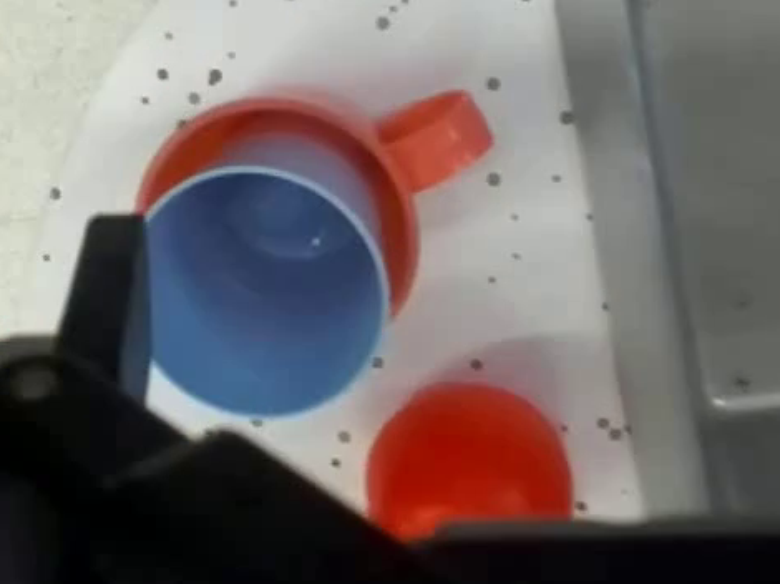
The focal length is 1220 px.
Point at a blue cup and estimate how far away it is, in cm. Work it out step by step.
Pixel: (271, 292)
Endpoints: (261, 135), (277, 415)
Span in pixels = √((277 - 261)² + (415 - 135)²) = 280 px
Physical span ≈ 5.0 cm
Depth = focal length × physical span / span in pixels = 1220 × 5.0 / 280 = 21.8 cm
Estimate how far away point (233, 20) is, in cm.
27.5
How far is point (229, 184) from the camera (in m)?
0.23
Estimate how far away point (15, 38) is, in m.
0.88
